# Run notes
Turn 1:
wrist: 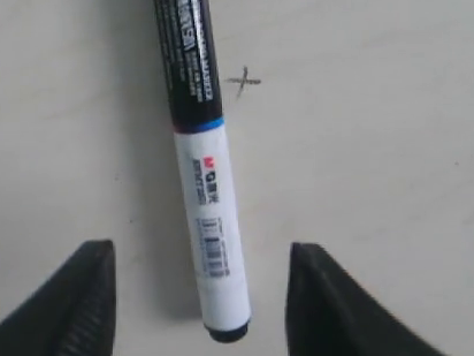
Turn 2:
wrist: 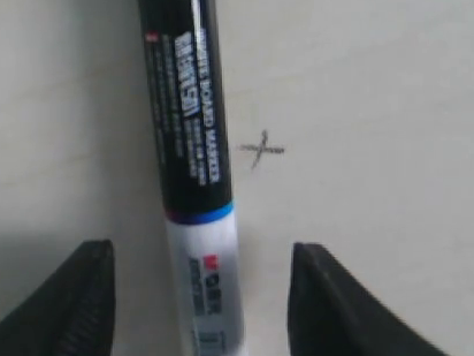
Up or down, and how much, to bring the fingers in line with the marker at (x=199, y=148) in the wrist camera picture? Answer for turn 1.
Up by 0.6 inches
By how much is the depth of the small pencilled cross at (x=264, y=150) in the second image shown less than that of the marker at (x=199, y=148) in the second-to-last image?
1.2 inches
